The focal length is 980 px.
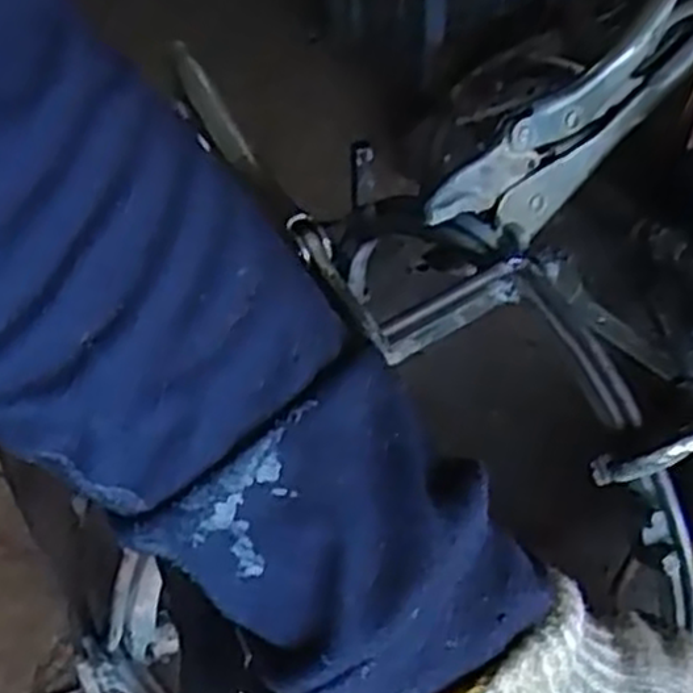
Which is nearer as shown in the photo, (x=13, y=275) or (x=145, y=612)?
(x=13, y=275)

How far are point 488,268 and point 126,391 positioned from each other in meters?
0.162

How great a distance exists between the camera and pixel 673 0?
41.1 cm

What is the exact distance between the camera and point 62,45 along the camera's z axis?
0.220 metres

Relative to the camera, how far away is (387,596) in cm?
22.1

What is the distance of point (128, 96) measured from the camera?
0.753 ft

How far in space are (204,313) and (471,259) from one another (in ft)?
0.544

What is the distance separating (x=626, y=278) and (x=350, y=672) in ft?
1.211

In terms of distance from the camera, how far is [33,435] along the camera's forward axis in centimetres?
24.1

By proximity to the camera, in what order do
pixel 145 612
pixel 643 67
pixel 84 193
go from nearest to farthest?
1. pixel 84 193
2. pixel 145 612
3. pixel 643 67

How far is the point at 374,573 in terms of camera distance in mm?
222

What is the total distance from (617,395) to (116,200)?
181 mm

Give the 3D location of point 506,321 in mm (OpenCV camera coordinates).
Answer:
(80, -12, 488)

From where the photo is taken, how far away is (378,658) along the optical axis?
221 mm

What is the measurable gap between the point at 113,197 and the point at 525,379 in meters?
0.286

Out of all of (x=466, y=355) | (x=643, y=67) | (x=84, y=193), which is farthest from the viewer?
(x=466, y=355)

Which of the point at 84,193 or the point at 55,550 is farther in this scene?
the point at 55,550

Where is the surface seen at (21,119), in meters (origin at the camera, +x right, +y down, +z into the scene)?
(-0.070, -0.049, 0.218)

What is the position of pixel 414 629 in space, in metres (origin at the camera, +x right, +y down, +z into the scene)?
(0.016, 0.065, 0.223)

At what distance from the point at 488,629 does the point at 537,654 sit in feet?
0.044

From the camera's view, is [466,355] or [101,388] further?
[466,355]

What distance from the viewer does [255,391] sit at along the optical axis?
0.227m

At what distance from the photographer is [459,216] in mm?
368
